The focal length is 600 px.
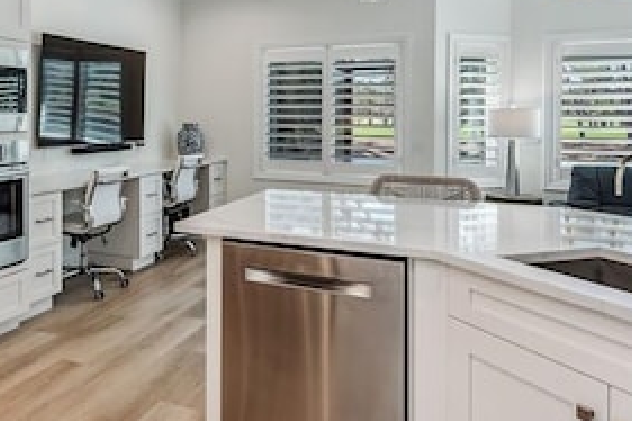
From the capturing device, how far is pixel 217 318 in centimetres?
221

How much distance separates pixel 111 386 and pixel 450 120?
4.38 metres

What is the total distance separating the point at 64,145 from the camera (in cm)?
444

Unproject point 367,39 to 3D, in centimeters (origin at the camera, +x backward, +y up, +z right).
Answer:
(-609, 171, 46)

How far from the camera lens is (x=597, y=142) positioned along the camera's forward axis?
6.74 meters

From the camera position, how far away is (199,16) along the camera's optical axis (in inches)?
251

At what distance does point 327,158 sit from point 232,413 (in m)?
4.37

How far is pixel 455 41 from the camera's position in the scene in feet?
20.3

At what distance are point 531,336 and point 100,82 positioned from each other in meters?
4.04

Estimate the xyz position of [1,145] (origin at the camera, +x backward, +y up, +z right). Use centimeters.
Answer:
(-301, 35, -174)

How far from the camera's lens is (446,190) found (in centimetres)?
320

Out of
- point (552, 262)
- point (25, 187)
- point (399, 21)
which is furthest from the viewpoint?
point (399, 21)

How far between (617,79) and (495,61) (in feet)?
3.52

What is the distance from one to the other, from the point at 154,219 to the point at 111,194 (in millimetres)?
934

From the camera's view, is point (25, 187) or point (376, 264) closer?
point (376, 264)

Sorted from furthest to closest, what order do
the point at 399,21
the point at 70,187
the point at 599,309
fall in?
the point at 399,21
the point at 70,187
the point at 599,309

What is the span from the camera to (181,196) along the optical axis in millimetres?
5324

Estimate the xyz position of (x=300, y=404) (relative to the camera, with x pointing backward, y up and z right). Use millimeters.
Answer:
(-2139, -623, -82)

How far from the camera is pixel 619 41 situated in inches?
257

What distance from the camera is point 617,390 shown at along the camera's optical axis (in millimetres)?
1578

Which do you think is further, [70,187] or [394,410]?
[70,187]

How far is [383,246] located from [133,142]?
399cm

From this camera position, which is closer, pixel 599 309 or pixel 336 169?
pixel 599 309
